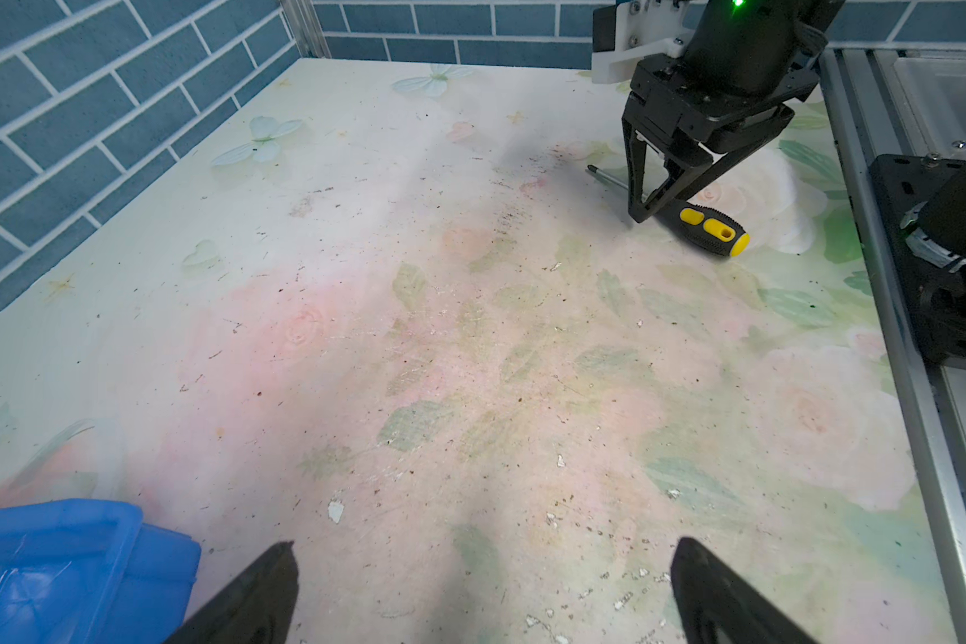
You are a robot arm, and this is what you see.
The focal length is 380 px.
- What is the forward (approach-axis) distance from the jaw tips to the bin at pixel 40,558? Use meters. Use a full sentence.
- Projected onto the approach axis, the distance from the fingertips to the bin at pixel 40,558 comes to 0.08 meters.
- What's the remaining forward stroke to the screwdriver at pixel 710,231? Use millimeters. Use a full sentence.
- The fingertips would draw even with the screwdriver at pixel 710,231 after a forward move of 227 millimeters.
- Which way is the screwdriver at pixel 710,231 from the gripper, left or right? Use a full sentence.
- To reach the screwdriver at pixel 710,231, the hand has to go right.
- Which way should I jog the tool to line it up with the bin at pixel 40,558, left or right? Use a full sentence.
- The bin at pixel 40,558 is positioned to the gripper's left.
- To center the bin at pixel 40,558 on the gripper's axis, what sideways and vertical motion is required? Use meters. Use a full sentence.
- The alignment correction needed for the bin at pixel 40,558 in the end effector's frame is 0.25 meters to the left and 0.12 meters down.
